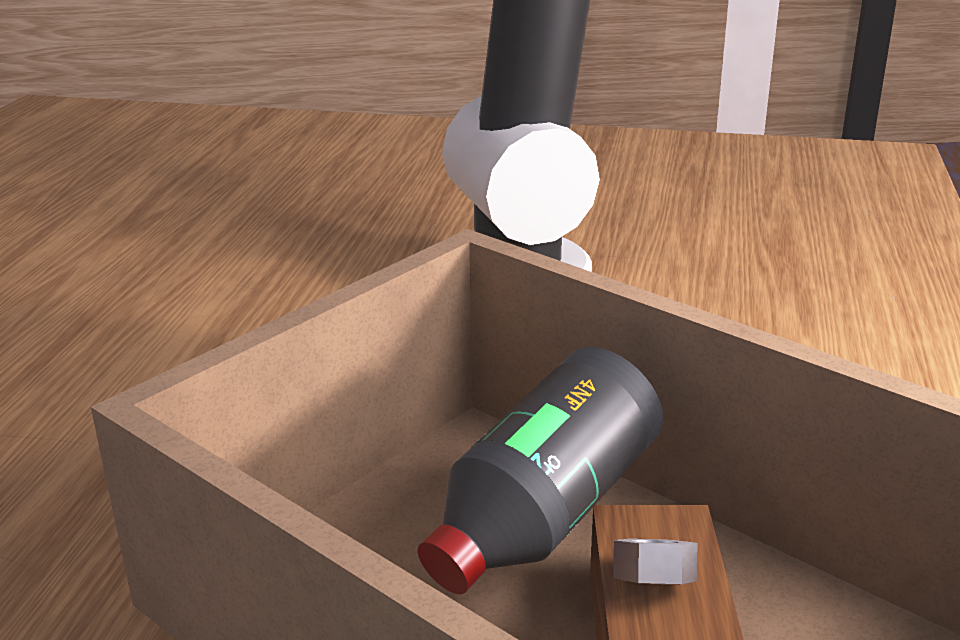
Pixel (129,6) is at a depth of 289.1cm.
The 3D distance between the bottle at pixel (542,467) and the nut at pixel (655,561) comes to 6.9cm.
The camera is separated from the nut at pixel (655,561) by 47.9cm.
